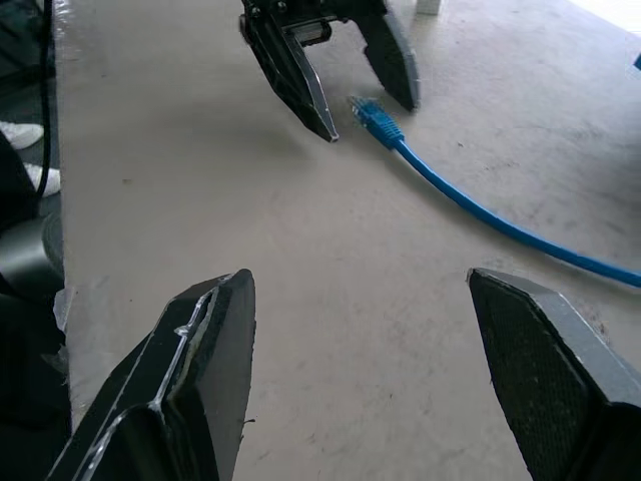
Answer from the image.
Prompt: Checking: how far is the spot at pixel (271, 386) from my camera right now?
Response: 13.5 cm or so.

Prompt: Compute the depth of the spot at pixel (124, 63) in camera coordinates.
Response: It's 26.4 cm away.

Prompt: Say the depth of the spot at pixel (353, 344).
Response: Close to 14.3 cm.

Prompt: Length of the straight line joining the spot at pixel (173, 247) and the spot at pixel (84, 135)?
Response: 10.4 cm or so.

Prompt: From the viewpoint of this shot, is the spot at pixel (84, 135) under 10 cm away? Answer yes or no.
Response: No

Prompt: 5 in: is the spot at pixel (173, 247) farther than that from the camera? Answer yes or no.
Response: Yes

